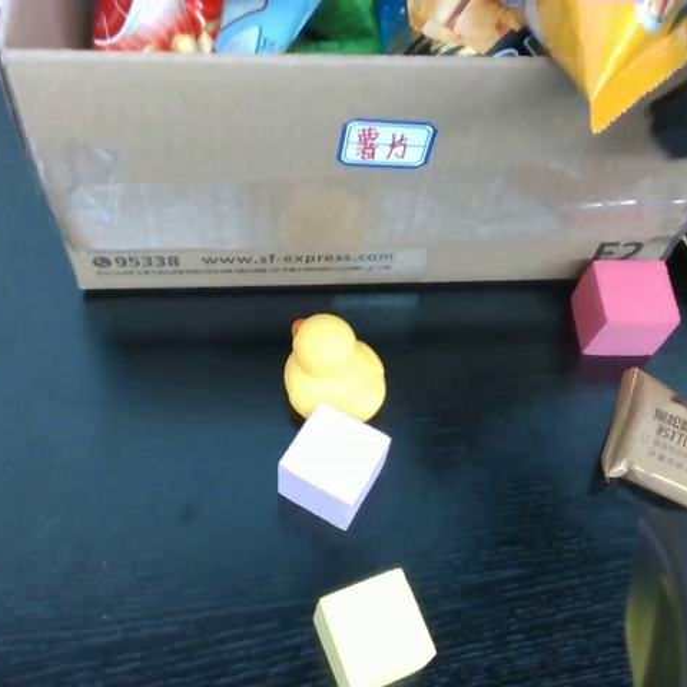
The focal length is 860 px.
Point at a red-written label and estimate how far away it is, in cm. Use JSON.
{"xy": [388, 142], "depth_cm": 36.4}
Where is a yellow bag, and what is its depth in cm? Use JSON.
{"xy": [626, 50], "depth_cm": 29.3}
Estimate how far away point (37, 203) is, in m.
0.47
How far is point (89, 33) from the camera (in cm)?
44.0
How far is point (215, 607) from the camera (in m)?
0.37
